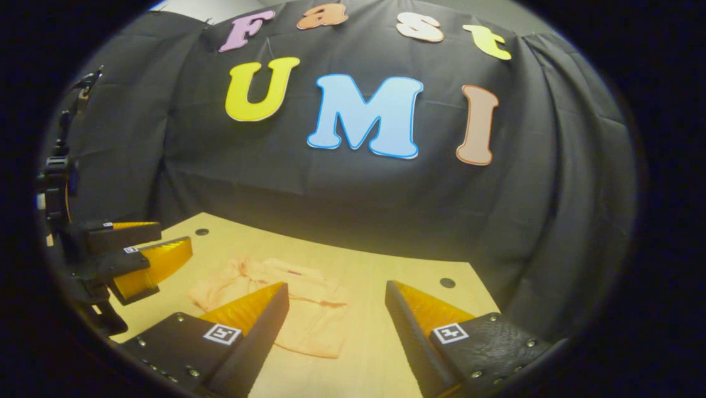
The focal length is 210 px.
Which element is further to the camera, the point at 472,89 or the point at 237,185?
the point at 237,185

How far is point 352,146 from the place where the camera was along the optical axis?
59.3cm

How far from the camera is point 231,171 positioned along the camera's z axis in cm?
66.4

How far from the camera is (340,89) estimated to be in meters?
0.55

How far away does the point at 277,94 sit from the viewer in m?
0.56

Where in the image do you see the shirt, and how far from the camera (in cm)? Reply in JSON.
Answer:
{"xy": [305, 315], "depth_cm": 33.6}

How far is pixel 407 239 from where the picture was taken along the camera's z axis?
2.102 ft

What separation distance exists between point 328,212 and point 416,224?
291 mm

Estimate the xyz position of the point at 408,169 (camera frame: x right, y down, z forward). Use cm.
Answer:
(16.9, -10.1, 58.5)

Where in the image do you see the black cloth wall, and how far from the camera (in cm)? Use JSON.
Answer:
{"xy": [337, 180], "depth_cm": 62.3}

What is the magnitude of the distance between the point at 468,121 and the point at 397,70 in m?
0.29

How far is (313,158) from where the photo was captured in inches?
24.31

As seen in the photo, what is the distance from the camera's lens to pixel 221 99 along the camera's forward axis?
22.97 inches

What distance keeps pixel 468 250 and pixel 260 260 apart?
0.70m

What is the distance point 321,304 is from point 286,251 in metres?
0.26

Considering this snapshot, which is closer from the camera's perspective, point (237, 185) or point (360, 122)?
point (360, 122)

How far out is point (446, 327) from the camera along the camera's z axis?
6.9 cm

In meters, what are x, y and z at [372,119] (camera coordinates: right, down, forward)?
(0.061, -0.273, 0.561)
